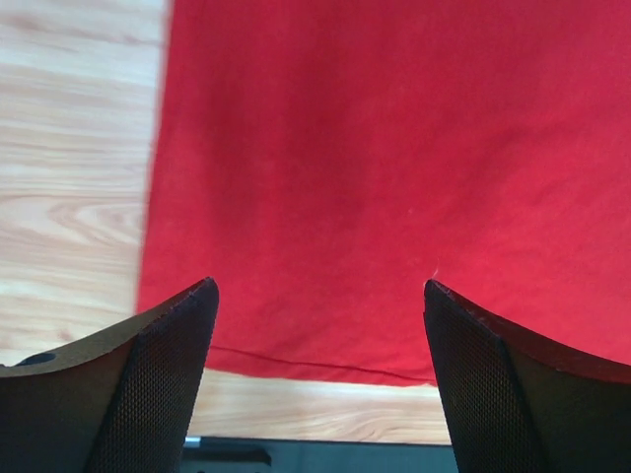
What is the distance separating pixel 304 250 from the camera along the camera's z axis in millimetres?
205

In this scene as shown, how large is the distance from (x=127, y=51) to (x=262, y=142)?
0.06 meters

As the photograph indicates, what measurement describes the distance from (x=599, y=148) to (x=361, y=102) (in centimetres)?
12.3

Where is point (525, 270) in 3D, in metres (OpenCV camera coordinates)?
(0.119, 0.018, 0.223)

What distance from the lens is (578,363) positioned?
0.07 m

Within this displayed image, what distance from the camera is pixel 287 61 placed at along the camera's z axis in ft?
0.53

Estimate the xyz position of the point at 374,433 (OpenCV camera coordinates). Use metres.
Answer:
(0.039, 0.145, 0.287)

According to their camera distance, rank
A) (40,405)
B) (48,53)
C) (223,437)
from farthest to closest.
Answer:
(223,437), (48,53), (40,405)

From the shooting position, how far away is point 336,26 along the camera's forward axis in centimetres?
15.5

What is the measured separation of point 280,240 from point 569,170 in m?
0.15

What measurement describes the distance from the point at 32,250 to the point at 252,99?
0.14 meters

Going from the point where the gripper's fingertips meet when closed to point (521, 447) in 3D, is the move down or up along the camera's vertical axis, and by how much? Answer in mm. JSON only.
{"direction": "down", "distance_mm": 22}

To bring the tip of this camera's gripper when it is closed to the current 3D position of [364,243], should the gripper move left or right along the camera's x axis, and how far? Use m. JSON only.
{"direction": "right", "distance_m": 0.024}

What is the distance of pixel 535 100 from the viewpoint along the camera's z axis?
0.17 m

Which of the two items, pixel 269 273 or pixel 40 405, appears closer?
pixel 40 405

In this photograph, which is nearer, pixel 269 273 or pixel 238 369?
pixel 269 273

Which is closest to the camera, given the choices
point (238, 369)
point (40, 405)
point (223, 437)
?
point (40, 405)

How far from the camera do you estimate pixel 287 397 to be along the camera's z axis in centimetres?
26.0

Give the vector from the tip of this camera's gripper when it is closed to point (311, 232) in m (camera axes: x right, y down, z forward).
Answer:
(-0.005, -0.024, 0.051)

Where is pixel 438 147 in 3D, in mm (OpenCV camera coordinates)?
(55, -44, 183)

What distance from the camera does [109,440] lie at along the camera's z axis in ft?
0.25

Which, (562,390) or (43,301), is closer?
(562,390)

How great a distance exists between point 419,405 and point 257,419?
0.12 metres

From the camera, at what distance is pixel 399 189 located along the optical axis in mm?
192

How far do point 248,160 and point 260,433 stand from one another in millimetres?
203

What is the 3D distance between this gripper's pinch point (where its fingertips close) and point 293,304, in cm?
7.6

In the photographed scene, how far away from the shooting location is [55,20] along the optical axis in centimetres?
14.7
